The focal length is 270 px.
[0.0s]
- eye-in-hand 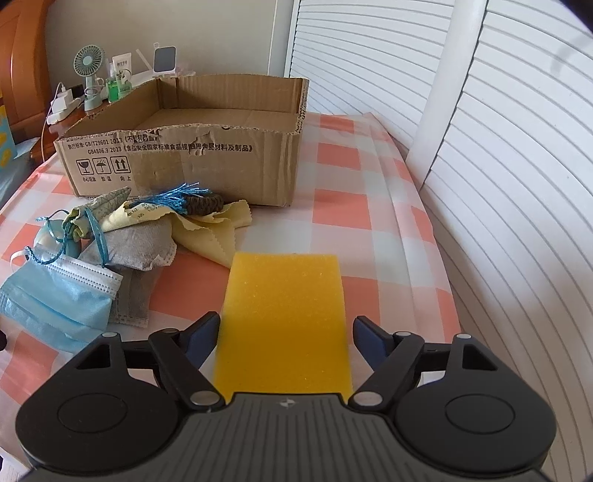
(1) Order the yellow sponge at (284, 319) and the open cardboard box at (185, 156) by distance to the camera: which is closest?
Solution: The yellow sponge.
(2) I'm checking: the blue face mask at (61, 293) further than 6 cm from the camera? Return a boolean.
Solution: true
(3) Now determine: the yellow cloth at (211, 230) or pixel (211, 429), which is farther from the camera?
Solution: The yellow cloth at (211, 230) is the farther one.
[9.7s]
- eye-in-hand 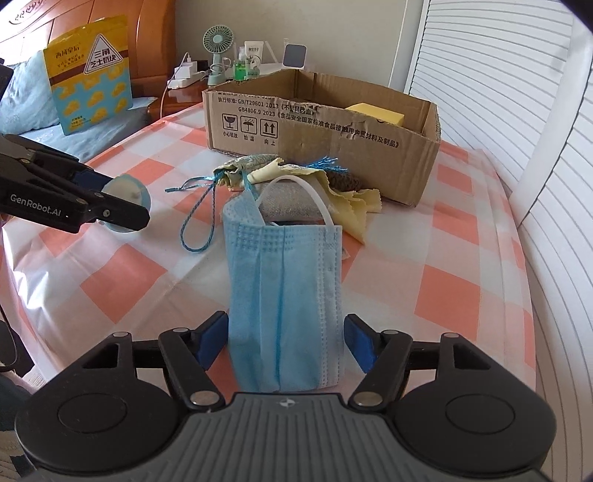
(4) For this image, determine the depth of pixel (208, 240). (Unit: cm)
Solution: 20.7 cm from the camera.
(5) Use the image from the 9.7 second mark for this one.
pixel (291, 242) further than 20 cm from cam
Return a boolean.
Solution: false
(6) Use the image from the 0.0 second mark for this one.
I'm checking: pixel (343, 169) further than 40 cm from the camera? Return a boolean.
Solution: false
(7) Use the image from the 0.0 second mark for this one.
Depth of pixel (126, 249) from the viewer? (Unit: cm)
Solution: Roughly 15.9 cm.
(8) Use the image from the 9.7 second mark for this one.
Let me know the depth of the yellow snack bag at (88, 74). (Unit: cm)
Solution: 47.6 cm or so.
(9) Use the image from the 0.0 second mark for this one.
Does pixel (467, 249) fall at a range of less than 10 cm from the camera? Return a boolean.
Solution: false
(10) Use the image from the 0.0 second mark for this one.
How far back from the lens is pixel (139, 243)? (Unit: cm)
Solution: Maybe 16.2 cm.
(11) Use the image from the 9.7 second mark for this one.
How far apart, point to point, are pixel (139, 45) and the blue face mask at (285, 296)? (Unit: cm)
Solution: It's about 99.6 cm.
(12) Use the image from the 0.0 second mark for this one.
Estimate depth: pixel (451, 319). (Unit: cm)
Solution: Maybe 19.0 cm.
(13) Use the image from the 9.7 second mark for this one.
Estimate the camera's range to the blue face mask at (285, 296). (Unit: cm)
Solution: About 12.4 cm.
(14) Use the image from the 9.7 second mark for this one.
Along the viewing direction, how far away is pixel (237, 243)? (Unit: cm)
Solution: Somewhere near 12.6 cm.
